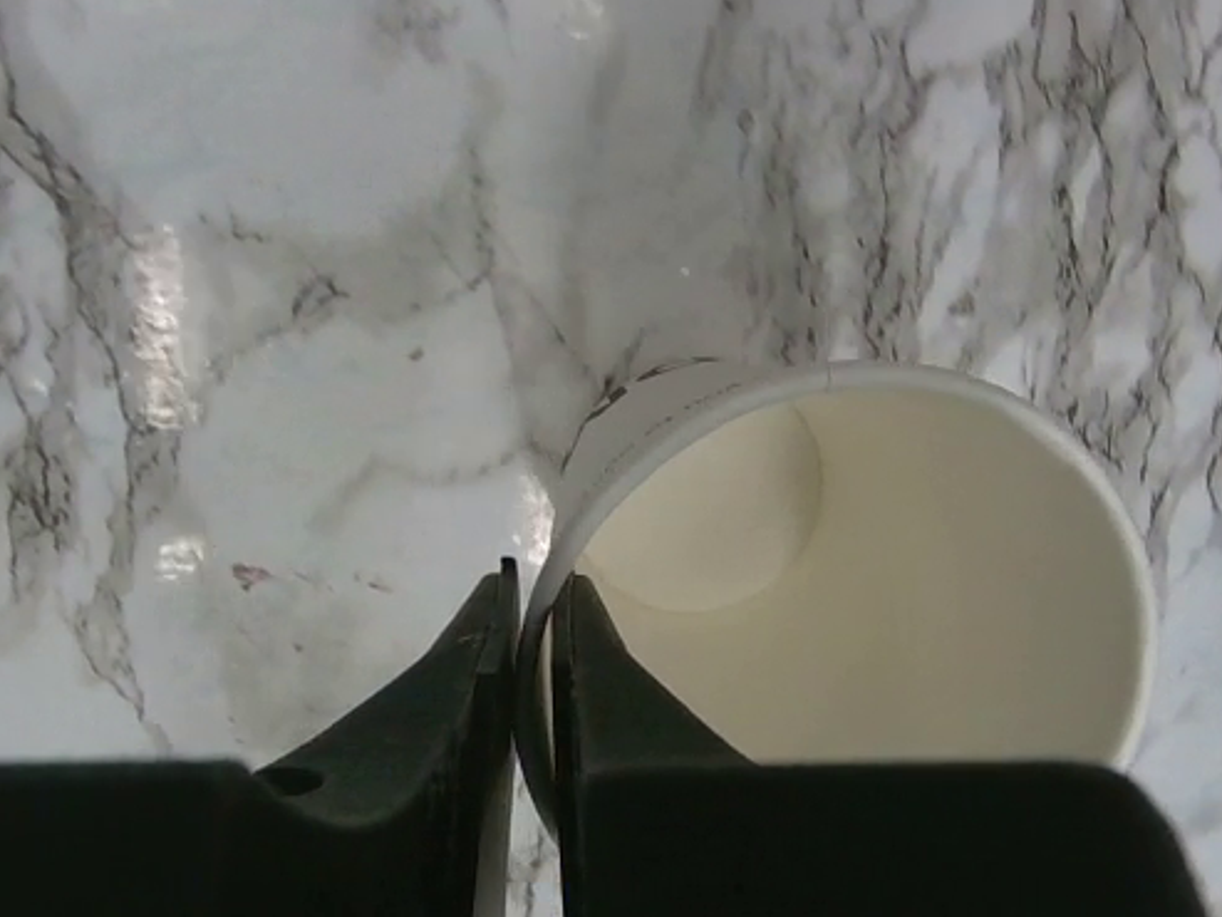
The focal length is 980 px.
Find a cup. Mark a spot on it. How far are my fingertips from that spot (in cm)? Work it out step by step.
Where the fingertips would meet: at (537, 600), depth ≈ 14.9 cm
Cup: at (871, 563), depth ≈ 20.4 cm
Ahead = object depth - fingertip depth = 20.4 - 14.9 = 5.5 cm
Right of the fingertips ≈ 6.8 cm
Down from the fingertips ≈ 0.0 cm
Straight-line distance = √(ahead² + right² + down²) = √(5.5² + 6.8² + 0.0²) = 8.7 cm
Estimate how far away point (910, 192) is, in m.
0.223
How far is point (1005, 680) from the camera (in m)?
0.161
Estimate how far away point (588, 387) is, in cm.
22.9
